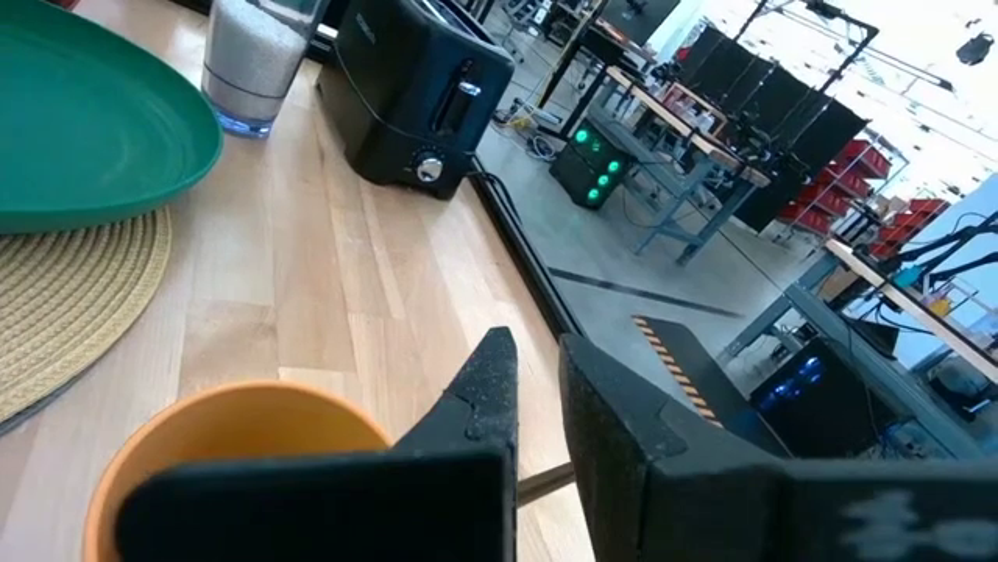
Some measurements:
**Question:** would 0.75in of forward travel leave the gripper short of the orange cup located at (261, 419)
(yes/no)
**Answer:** Yes.

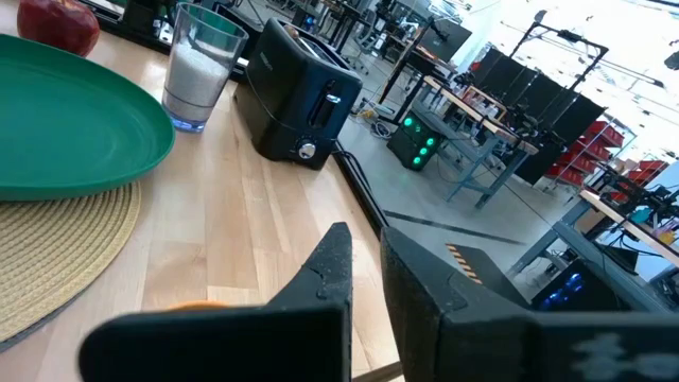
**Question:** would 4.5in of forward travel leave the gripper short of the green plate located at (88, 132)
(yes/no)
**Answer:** Yes.

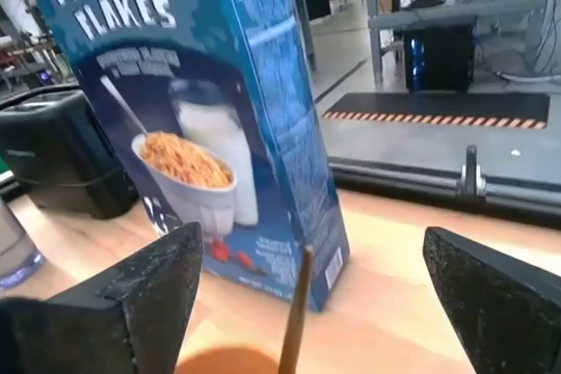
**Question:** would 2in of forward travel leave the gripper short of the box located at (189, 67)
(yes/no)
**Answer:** Yes.

